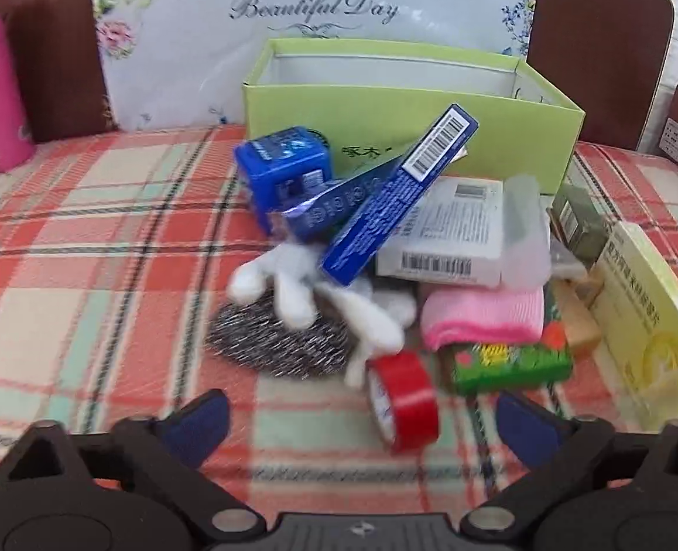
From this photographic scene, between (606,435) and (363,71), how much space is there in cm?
44.1

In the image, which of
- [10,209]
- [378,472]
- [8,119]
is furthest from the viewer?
[8,119]

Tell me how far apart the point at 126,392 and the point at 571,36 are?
553 millimetres

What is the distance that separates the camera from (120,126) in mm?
465

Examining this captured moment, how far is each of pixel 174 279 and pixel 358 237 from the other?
0.454 ft

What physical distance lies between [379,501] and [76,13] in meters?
0.542

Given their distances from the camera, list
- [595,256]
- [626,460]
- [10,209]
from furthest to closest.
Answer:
[10,209], [595,256], [626,460]

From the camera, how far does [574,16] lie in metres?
0.385

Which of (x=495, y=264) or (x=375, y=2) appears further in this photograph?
(x=375, y=2)

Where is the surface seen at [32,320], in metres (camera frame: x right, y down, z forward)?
(-0.210, 0.029, 0.243)

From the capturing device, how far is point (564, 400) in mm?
217

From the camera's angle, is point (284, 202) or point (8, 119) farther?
point (8, 119)

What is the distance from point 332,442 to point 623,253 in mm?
210

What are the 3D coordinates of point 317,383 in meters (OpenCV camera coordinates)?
(-0.012, 0.057, 0.226)

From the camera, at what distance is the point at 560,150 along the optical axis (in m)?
0.334

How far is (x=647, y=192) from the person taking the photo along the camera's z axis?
1.290 ft

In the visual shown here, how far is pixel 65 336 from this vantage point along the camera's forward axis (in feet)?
0.777

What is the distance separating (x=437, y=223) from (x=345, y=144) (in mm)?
129

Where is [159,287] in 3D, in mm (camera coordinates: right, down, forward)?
(-119, 7, 273)

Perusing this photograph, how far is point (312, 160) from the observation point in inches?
11.28

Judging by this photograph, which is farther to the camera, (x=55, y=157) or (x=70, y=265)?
(x=55, y=157)

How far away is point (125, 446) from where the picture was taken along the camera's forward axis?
3.17 inches

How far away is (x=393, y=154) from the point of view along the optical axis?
34.1 centimetres
